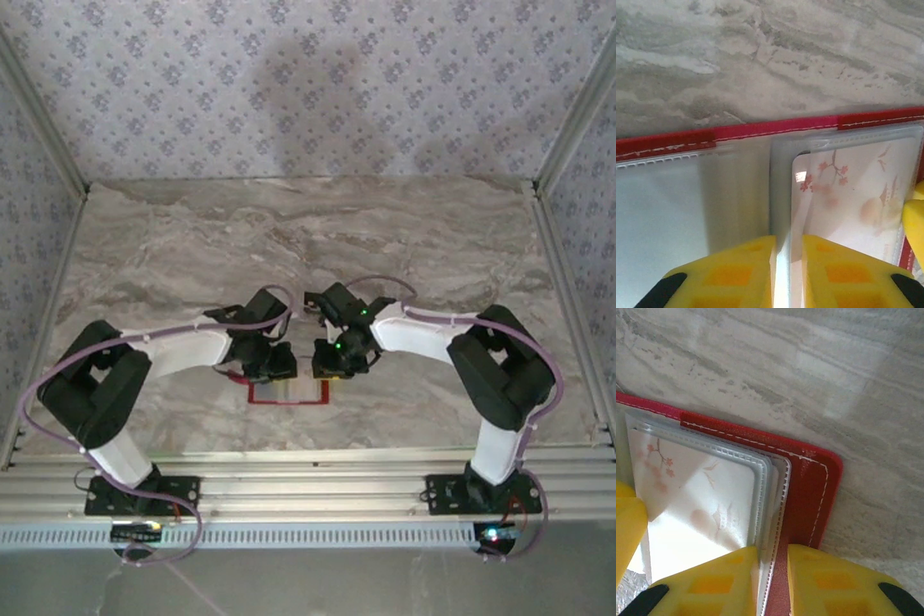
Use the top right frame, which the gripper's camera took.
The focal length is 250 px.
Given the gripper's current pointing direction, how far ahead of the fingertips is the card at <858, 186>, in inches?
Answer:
0.5 in
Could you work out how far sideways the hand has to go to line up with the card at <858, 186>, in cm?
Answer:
right: 2.7 cm
